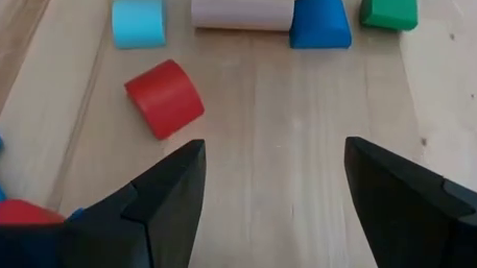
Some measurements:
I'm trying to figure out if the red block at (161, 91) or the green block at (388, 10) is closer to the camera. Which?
The red block.
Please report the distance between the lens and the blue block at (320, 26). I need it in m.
Approximately 0.202 meters.
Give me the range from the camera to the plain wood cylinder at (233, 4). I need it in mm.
Approximately 202 millimeters.
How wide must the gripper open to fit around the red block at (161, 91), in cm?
Approximately 2.9 centimeters.
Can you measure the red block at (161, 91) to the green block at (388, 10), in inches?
Approximately 5.7 inches.
